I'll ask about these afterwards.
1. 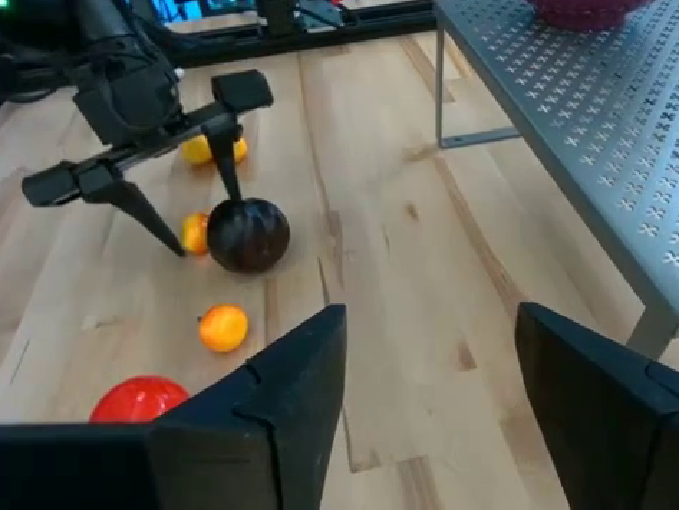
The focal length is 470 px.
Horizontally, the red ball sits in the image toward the left.
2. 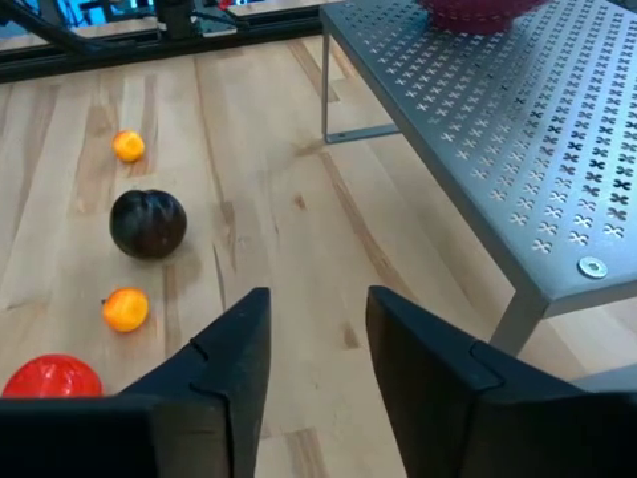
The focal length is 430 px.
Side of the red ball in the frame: left.
